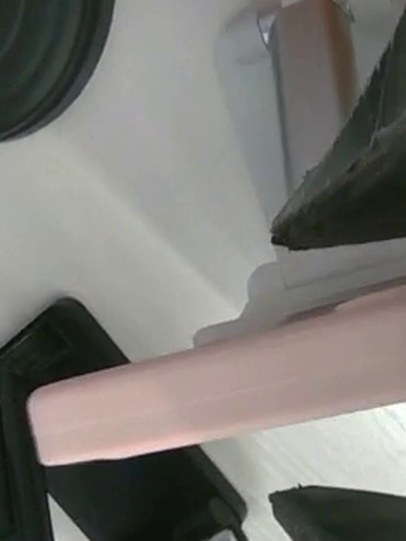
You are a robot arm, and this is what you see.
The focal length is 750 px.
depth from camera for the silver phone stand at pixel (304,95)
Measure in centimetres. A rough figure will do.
19
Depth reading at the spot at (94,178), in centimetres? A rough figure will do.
27
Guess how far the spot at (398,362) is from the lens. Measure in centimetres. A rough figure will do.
10
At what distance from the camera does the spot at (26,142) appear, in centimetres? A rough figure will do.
27
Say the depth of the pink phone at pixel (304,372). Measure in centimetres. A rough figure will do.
10
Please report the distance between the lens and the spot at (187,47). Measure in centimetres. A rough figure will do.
25
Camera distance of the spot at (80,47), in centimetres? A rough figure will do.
25
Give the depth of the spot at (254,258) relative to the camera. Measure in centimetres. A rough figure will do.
26
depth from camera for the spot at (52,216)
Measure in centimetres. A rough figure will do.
28
